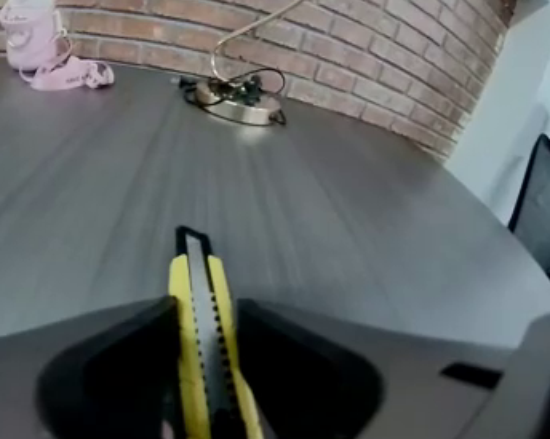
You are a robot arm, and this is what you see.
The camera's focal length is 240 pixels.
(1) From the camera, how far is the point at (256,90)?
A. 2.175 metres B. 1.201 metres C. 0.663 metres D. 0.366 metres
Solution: D.
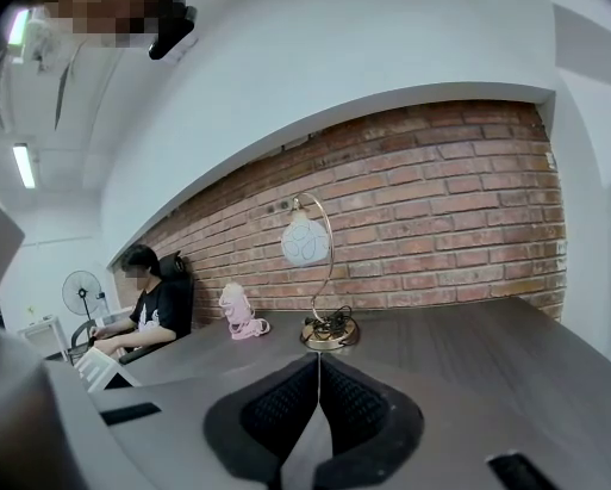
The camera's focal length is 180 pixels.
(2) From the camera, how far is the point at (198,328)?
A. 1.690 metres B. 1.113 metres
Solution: B.
